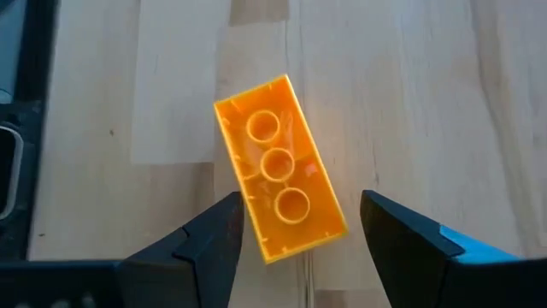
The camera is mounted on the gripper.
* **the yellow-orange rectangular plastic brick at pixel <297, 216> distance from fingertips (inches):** 0.5
